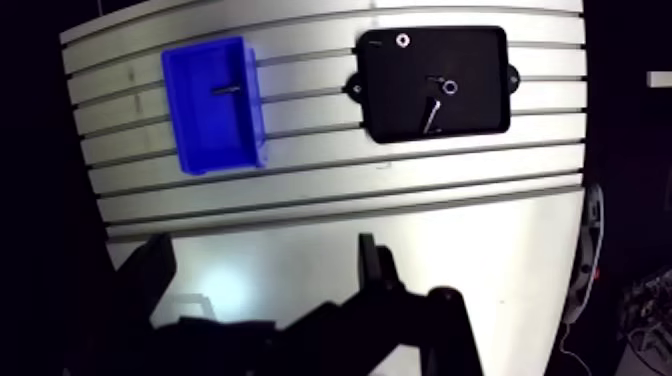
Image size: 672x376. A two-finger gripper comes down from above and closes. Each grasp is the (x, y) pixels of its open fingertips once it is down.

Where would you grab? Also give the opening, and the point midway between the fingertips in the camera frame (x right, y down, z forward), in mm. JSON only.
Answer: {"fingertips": [[169, 126], [202, 124]], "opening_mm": 46, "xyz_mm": [-186, -93, 458]}

